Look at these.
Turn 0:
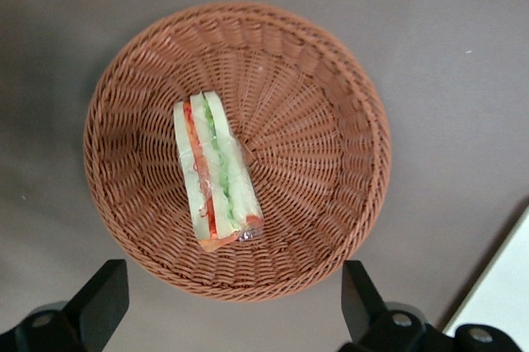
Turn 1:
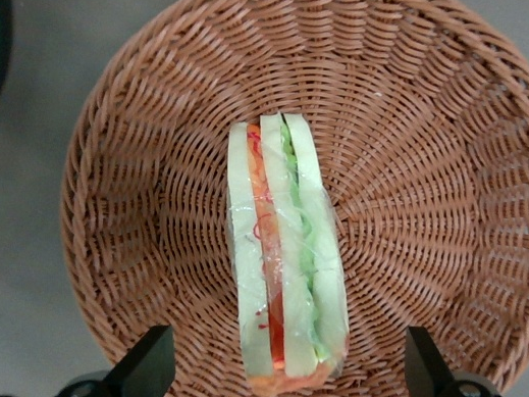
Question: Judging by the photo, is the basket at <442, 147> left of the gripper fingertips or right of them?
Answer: right

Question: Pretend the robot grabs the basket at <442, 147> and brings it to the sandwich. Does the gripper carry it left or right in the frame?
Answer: left

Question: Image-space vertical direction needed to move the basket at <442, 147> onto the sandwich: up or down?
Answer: down

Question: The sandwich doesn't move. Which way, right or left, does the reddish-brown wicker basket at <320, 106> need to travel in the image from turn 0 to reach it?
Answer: left

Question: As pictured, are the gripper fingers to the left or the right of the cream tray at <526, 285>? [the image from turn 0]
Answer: left

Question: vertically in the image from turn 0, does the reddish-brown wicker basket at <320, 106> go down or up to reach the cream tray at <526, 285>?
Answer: down

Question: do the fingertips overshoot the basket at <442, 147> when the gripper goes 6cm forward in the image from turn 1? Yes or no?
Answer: no

